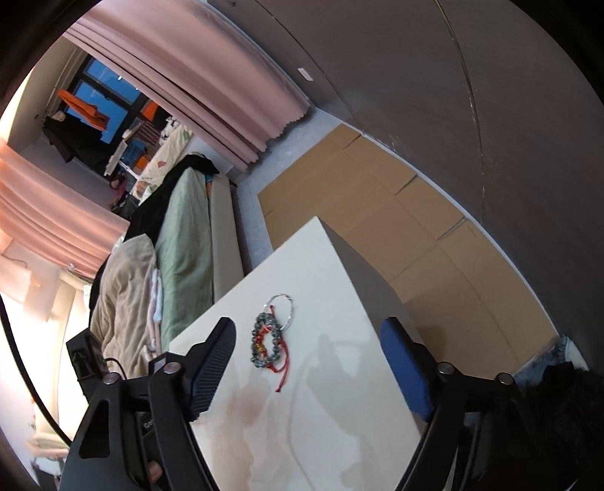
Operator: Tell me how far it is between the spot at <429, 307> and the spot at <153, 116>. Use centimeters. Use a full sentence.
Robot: distance from the spot at <429, 307> to the spot at <153, 116> is roughly 215.0 cm
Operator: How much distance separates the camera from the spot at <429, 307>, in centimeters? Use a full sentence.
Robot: The distance between the lens and the spot at <429, 307> is 56.7 cm.
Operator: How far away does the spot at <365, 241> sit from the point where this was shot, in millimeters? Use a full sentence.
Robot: In this image, the depth of the spot at <365, 241> is roughly 786 mm.
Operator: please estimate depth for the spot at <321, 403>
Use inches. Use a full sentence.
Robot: The spot at <321, 403> is at a depth of 8.0 in.
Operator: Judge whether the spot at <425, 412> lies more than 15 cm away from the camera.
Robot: no
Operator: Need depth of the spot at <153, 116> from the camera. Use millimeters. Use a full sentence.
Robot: The distance from the camera to the spot at <153, 116> is 1306 mm.
